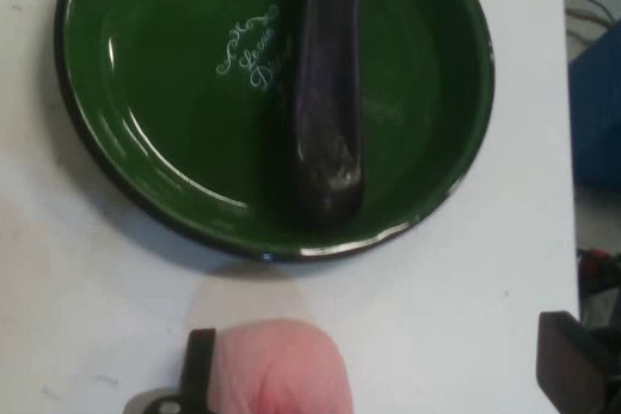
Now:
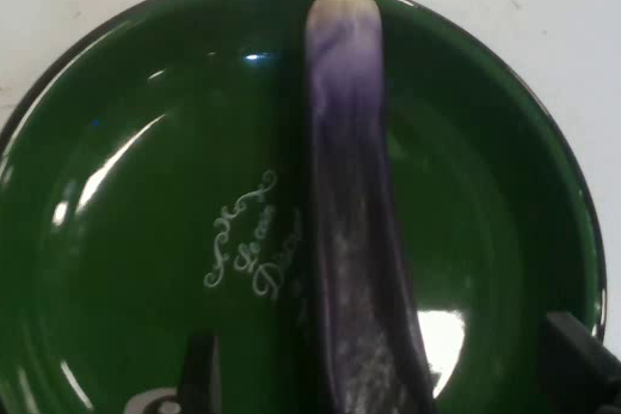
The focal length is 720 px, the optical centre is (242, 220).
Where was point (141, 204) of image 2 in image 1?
[179, 8]
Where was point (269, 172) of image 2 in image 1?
[273, 6]
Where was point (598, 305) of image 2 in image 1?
[484, 118]
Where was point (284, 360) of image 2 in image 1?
[264, 130]
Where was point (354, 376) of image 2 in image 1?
[312, 127]
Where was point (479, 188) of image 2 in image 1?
[419, 44]
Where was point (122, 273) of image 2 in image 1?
[159, 51]
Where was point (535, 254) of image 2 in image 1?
[449, 91]
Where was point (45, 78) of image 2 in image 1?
out of view
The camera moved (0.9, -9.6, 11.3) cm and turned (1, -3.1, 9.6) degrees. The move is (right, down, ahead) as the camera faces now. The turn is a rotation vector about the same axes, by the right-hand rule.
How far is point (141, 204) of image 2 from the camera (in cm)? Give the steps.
In image 1: (179, 8)
Lens distortion: small
With the camera's turn undone = (179, 8) rotated by (-1, 3.1, -9.6) degrees = (185, 33)
Disparity in y = 33 - 204 = -171 px
Pixels from centre = 33 - 220 = -187 px
Depth = (focal length × move down - pixels from centre × move ahead) / disparity = (720 × (-9.6) - (-187) × 11.3) / (-171) = (-6912 - (-2113.1)) / (-171) = -4798.9 / (-171) = 28.1 cm
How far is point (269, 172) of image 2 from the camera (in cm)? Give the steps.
In image 1: (273, 6)
Lens distortion: small
With the camera's turn undone = (273, 6) rotated by (-1, 3.1, -9.6) degrees = (277, 14)
Disparity in y = 14 - 172 = -158 px
Pixels from centre = 14 - 220 = -206 px
Depth = (focal length × move down - pixels from centre × move ahead) / disparity = (720 × (-9.6) - (-206) × 11.3) / (-158) = (-6912 - (-2327.8)) / (-158) = -4584.2 / (-158) = 29.0 cm
